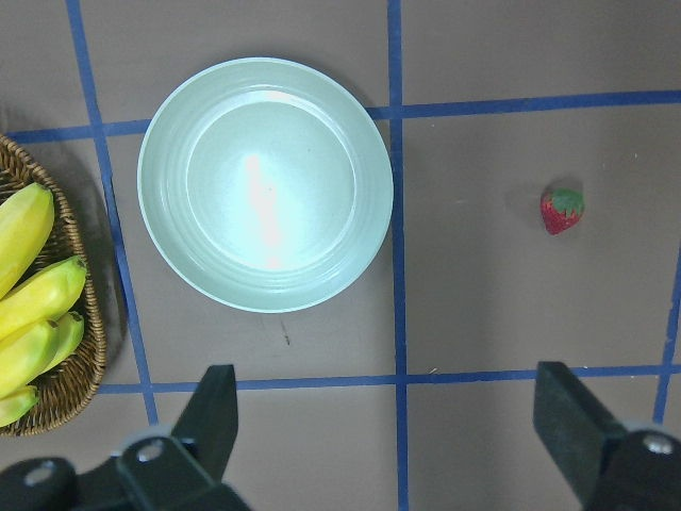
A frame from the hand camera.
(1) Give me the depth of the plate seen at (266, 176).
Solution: It's roughly 39.4 centimetres from the lens.
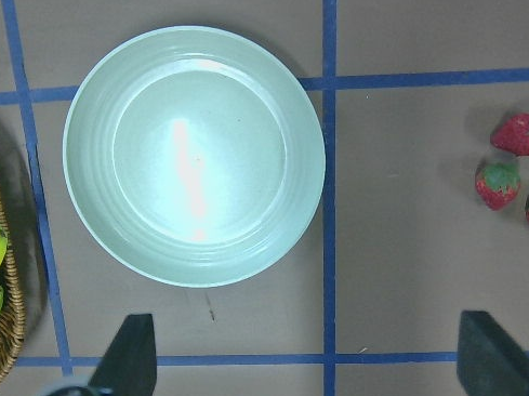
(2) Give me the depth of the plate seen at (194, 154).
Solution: It's roughly 39.2 centimetres from the lens.
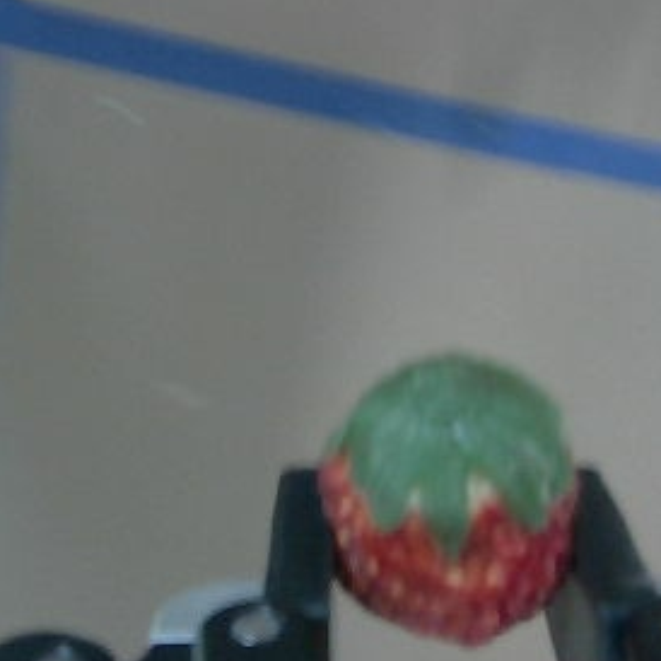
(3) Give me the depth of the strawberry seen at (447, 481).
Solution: It's roughly 13.1 centimetres from the lens.
